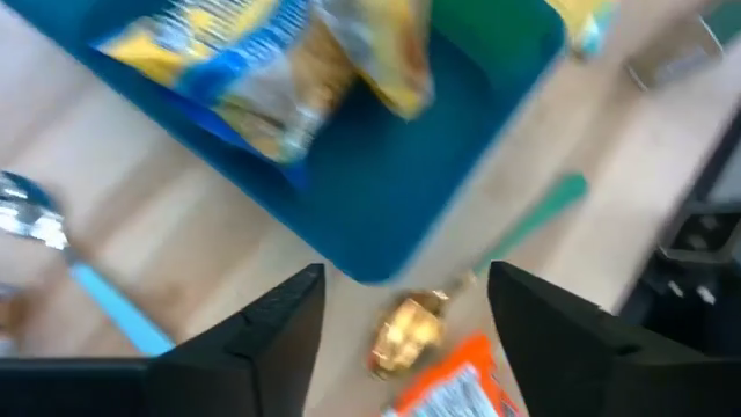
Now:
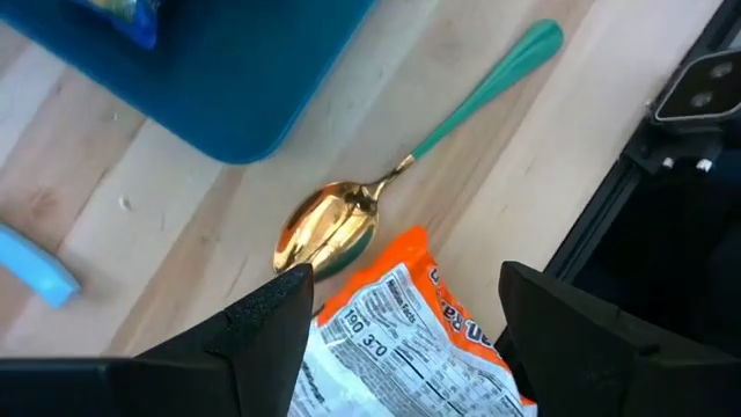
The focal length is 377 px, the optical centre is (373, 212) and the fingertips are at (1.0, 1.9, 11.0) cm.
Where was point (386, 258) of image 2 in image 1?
[455, 356]
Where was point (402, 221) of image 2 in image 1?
[466, 324]
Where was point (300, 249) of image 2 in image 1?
[392, 344]
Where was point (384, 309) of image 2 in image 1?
[456, 405]
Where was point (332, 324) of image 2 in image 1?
[412, 415]
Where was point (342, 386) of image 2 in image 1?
out of view
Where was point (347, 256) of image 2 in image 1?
[424, 352]
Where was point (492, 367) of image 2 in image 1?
out of view
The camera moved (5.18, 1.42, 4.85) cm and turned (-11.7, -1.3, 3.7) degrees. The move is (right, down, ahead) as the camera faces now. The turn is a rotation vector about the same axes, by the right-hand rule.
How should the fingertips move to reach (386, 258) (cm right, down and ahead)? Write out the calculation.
Same point in image 1: (455, 356)
Lens distortion: small
Corrected for the turn = (455, 356) rotated by (11.7, 1.3, -3.7) degrees = (466, 268)
Shift in x = 466 - 386 = 80 px
Pixels from centre = 466 - 373 = 93 px
Depth = (focal length * move right - pixels from centre * move ahead) / shift = (377 * 5.18 - 93 * 4.85) / 80 = (1952.86 - 451.05) / 80 = 1501.81 / 80 = 18.8 cm
Right of the camera = (x - centre x) * depth / focal length = (386 - 373) * 18.8 / 377 = 0.6 cm
Down from the camera = (y - centre y) * depth / focal length = (258 - 212) * 18.8 / 377 = 2.3 cm
From the fingertips = (right, down, depth) - fingertips = (0.6, 2.3, 18.8) - (1.0, 1.9, 11.0) = (-0.4, 0.4, 7.8) cm
If I closed now, would that point be between the fingertips? no
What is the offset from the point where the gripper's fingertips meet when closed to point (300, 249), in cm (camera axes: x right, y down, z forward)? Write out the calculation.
Same point in image 1: (392, 344)
Lens distortion: small
Corrected for the turn = (392, 344) rotated by (11.7, 1.3, -3.7) degrees = (405, 261)
Shift in x = 405 - 300 = 105 px
Pixels from centre = 405 - 373 = 32 px
Depth = (focal length * move right - pixels from centre * move ahead) / shift = (377 * 5.18 - 32 * 4.85) / 105 = (1952.86 - 155.2) / 105 = 1797.66 / 105 = 17.1 cm
Right of the camera = (x - centre x) * depth / focal length = (300 - 373) * 17.1 / 377 = -3.3 cm
Down from the camera = (y - centre y) * depth / focal length = (249 - 212) * 17.1 / 377 = 1.7 cm
From the fingertips = (right, down, depth) - fingertips = (-3.3, 1.7, 17.1) - (1.0, 1.9, 11.0) = (-4.3, -0.2, 6.1) cm
If I closed now, would that point be between the fingertips? no
